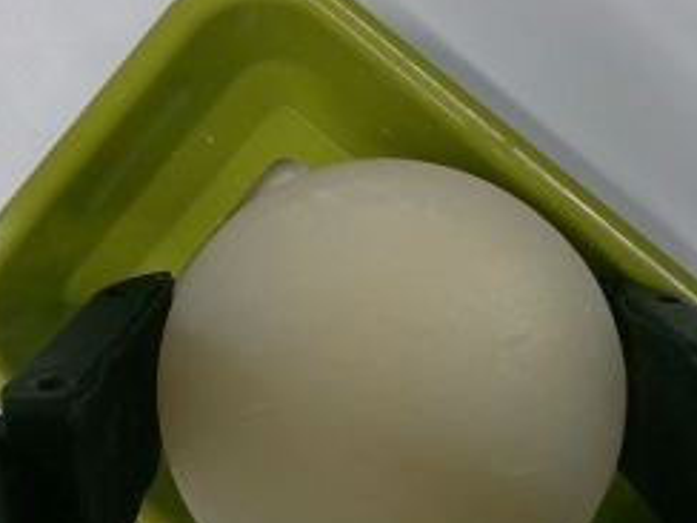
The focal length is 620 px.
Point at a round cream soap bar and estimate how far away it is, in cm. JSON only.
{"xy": [392, 392], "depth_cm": 7.7}
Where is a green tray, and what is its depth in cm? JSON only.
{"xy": [267, 75], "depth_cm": 12.3}
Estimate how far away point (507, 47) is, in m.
0.132
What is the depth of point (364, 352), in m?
0.078
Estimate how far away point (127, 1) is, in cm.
14.1
